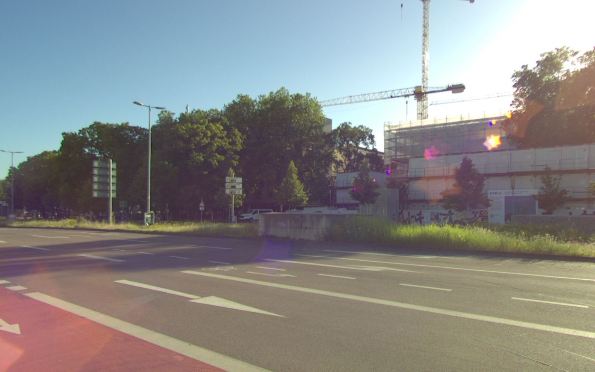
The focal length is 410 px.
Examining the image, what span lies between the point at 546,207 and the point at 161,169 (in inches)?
1952

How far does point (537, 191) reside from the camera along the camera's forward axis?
42.5 m

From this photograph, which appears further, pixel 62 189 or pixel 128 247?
pixel 62 189

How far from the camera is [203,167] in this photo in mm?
67794

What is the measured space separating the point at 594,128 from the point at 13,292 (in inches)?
2362

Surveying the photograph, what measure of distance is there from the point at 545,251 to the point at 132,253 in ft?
43.1

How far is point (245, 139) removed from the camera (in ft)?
233

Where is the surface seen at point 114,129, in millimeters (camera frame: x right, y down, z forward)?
(-32943, -9778, 76217)

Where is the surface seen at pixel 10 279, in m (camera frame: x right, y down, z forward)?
(-6.39, 2.02, 9.35)

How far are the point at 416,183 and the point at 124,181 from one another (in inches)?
2152

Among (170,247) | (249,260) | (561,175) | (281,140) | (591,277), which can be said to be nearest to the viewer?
(591,277)

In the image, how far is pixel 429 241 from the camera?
1333 centimetres

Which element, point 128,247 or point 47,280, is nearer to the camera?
point 47,280

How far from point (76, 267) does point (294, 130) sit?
2740 inches

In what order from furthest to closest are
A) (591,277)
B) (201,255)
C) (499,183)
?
(499,183) > (201,255) > (591,277)

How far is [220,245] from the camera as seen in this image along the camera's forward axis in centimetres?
1675

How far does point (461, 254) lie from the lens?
12174mm

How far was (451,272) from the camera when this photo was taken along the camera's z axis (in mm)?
8966

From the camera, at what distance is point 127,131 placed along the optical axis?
77245mm

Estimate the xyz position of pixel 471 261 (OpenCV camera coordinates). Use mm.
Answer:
(4556, 1918, 10606)

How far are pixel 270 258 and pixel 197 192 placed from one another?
51.8 metres

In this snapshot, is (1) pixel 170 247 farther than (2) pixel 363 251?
Yes

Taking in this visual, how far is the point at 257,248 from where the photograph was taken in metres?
15.5
